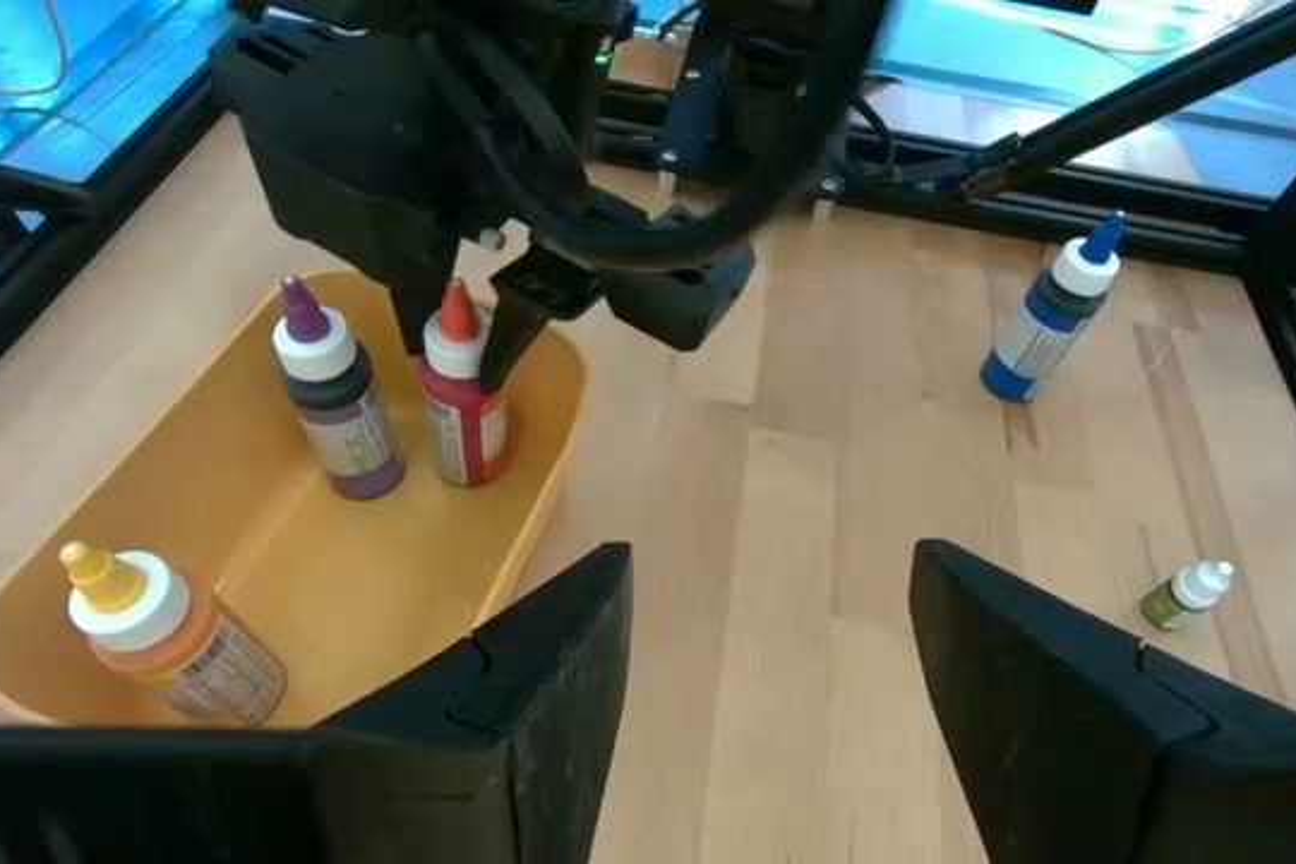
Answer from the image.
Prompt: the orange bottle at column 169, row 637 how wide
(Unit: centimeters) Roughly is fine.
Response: About 3 centimeters across.

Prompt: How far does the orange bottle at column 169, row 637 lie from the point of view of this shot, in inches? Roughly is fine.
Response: 9 inches.

